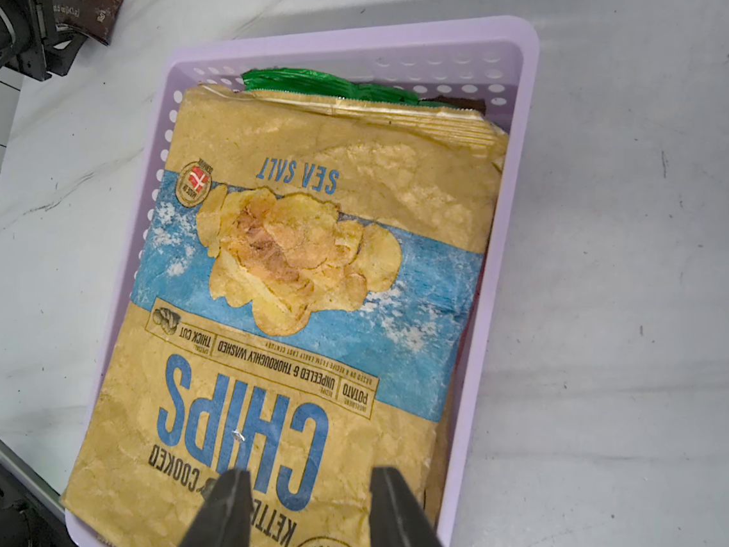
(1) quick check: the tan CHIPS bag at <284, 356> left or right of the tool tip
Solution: left
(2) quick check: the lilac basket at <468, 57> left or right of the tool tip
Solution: right
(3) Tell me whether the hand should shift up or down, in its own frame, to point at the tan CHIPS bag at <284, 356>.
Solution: down
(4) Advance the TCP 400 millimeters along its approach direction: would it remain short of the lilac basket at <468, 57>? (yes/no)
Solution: no
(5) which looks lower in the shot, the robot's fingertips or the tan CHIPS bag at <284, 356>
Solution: the robot's fingertips
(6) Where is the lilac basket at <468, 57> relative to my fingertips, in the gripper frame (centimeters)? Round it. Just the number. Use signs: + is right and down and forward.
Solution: 8, -7, 18
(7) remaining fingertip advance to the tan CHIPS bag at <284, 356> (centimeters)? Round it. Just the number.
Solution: 13
